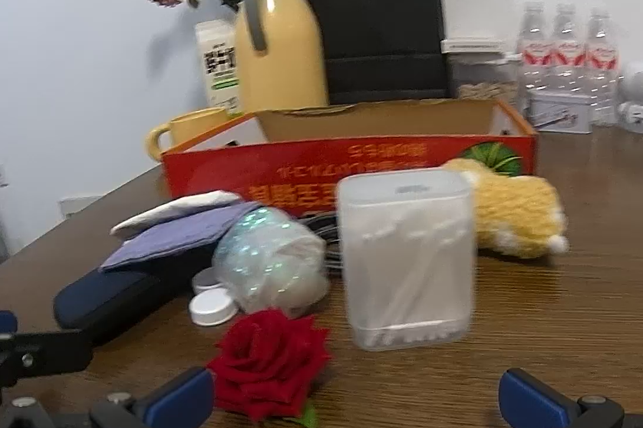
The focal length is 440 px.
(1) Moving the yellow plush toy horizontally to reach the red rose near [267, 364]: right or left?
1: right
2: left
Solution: 2
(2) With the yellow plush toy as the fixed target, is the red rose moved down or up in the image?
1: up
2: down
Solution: 1
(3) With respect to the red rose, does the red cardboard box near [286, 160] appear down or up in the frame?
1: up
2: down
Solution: 1
